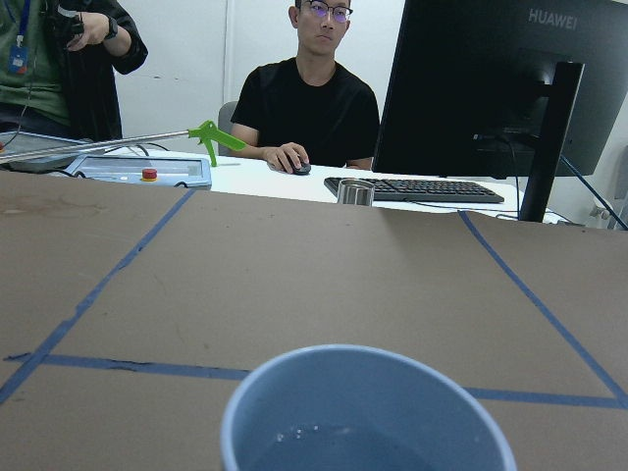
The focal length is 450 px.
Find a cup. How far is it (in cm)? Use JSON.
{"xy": [347, 407], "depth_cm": 16.3}
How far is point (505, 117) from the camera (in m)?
0.765
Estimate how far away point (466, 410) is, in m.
0.142
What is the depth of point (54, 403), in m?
0.258
